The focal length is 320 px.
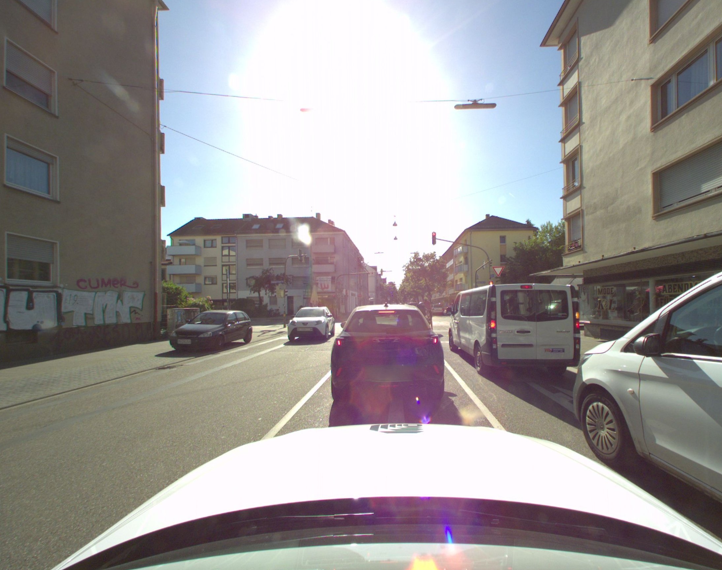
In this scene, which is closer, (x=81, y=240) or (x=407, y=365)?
(x=407, y=365)

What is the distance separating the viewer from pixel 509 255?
4519 cm

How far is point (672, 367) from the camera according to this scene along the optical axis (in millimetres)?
2113

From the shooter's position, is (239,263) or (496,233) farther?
(239,263)

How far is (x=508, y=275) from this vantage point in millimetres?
39396

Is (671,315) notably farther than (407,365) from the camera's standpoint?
No

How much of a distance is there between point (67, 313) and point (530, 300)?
1425 cm

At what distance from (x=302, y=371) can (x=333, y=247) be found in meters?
40.3

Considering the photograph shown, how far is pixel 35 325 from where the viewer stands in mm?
10716

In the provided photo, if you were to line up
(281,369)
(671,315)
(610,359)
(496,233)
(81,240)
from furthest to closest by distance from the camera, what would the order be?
(496,233)
(81,240)
(281,369)
(610,359)
(671,315)

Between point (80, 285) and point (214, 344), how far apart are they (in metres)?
4.89

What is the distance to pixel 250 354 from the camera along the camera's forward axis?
1109 cm

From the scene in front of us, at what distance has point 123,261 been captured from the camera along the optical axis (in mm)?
14004

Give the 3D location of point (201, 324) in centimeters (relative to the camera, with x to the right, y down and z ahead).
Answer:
(-582, 148, 1244)

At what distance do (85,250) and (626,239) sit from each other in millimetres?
19162

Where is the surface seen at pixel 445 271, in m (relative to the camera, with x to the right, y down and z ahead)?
(15.39, -2.41, 56.66)

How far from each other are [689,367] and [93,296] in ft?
52.3

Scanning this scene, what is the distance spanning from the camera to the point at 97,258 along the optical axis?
12885 millimetres

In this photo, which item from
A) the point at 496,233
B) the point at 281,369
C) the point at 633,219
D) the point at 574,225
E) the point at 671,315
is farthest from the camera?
the point at 496,233

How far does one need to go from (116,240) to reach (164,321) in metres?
6.15

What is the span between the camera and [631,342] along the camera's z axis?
2.44 metres

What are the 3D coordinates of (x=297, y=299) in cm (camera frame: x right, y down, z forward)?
(-923, 221, 4877)

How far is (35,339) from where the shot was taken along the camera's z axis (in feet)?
35.4
